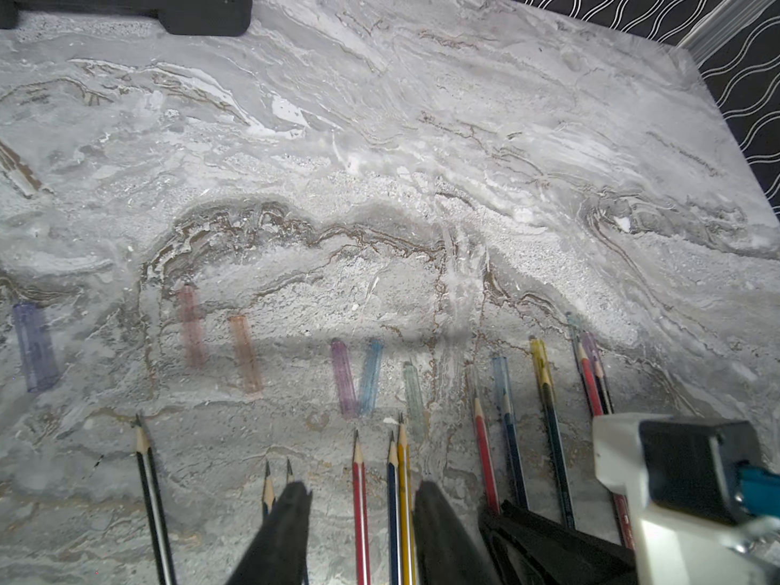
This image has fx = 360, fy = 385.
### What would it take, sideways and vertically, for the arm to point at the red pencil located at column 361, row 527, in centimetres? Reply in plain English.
Needs 0.1cm to the left and 11.3cm down to point at the red pencil located at column 361, row 527.

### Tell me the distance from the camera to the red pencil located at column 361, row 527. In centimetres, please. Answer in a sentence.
I'd estimate 20.6cm.

